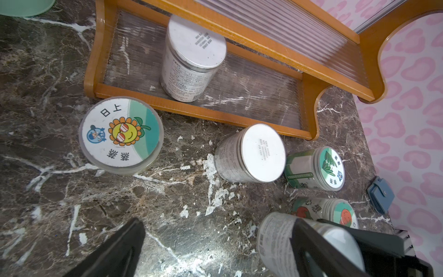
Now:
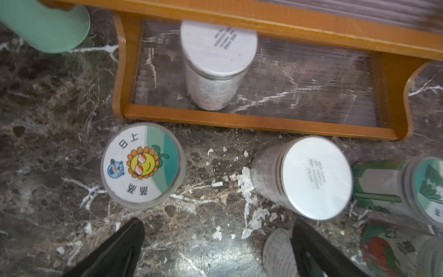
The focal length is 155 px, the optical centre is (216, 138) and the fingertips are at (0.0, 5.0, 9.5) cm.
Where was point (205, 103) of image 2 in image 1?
[178, 94]
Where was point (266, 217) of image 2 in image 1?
[226, 195]
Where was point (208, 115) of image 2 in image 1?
[181, 105]
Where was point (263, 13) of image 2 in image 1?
[234, 27]
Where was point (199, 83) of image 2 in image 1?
[178, 72]
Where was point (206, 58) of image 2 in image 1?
[189, 51]
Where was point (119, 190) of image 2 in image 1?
[99, 155]
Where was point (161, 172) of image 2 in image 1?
[142, 141]
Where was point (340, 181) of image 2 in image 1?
[278, 155]
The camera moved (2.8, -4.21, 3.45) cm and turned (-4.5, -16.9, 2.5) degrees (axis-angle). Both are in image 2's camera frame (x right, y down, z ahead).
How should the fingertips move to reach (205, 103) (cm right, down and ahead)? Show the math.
In image 1: (178, 94)
Lens distortion: small
With the camera's turn undone = (178, 94) rotated by (4.5, 16.9, -2.5) degrees = (222, 83)
Parallax in y = 83 − 103 = -20 px
Pixels from centre = 83 − 138 = -55 px
Depth = (focal length × move down − pixels from centre × move ahead) ÷ parallax = (155 × (-4.21) − (-55) × 3.45) ÷ (-20) = (-652.55 − (-189.75)) ÷ (-20) = -462.8 ÷ (-20) = 23.1 cm
Right of the camera ≈ -1.7 cm
Down from the camera ≈ -4.7 cm
From the fingertips = (right, down, depth) − fingertips = (-1.7, -4.7, 23.1) − (0.0, 5.0, 9.5) = (-1.7, -9.7, 13.6) cm
Would closing now pinch that exact spot? no
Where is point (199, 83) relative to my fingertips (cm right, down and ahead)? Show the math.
In image 1: (178, 72)
Lens distortion: small, but non-square pixels can throw off triangulation
Depth ≈ 18.2 cm
Right of the camera ≈ -2.0 cm
Down from the camera ≈ -6.0 cm
From the fingertips = (right, down, depth) − fingertips = (-2.0, -6.0, 18.2) − (0.0, 5.0, 9.5) = (-2.0, -11.0, 8.7) cm
Would closing now pinch that exact spot? no
